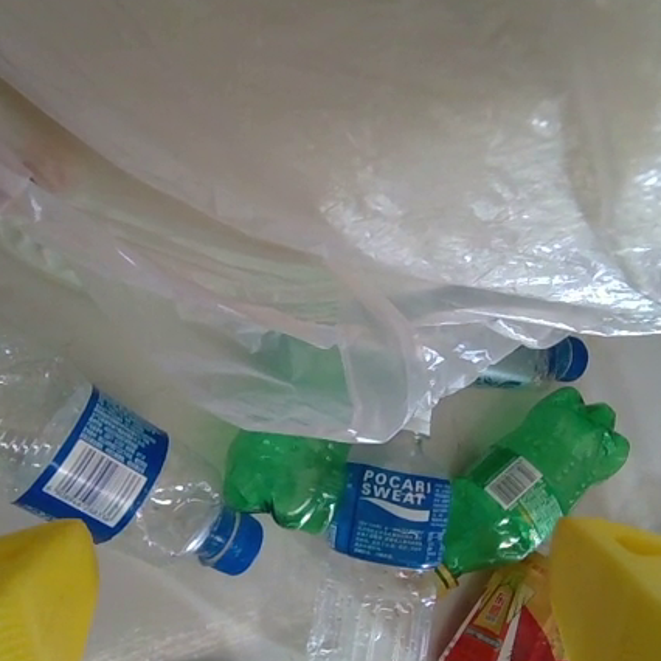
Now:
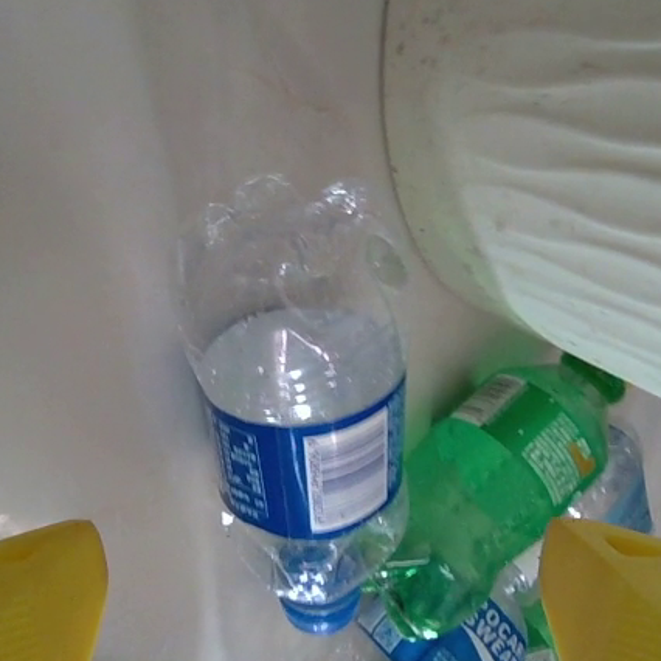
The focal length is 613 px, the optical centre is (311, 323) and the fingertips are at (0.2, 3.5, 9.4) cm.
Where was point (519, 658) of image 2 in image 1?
[427, 492]
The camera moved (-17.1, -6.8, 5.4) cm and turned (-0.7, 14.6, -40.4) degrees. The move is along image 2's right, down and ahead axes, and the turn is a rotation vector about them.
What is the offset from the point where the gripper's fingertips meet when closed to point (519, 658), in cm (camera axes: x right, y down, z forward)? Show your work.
Match in image 1: (427, 492)
Lens distortion: small
With the camera's turn undone = (427, 492) rotated by (0.7, -14.6, 40.4) degrees = (147, 468)
Parallax in x = 147 - 519 = -372 px
Pixels from centre = 147 - 311 = -164 px
Depth = (focal length * move right - pixels from centre * move ahead) / parallax = (613 * (-17.1) - (-164) * 5.4) / (-372) = (-10482.3 - (-885.6)) / (-372) = -9596.7 / (-372) = 25.8 cm
Right of the camera ~ 8.9 cm
Down from the camera ~ 14.3 cm
Offset = (right, down, depth) - fingertips = (8.9, 14.3, 25.8) - (0.2, 3.5, 9.4) = (8.7, 10.8, 16.4) cm
Between the fingers? no
